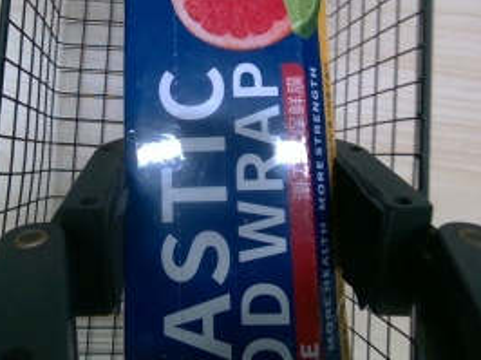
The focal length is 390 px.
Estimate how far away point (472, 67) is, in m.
0.229
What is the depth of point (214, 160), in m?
0.080
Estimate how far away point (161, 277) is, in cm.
7.7
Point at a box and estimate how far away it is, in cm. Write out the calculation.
Pixel: (232, 295)
Opposite edges: (127, 142), (330, 142)
Size in the image = 330 - 127 = 203 px
Physical size ≈ 4.2 cm
Distance from the camera = focal length * physical size / size in the image = 390 * 4.2 / 203 = 8.1 cm
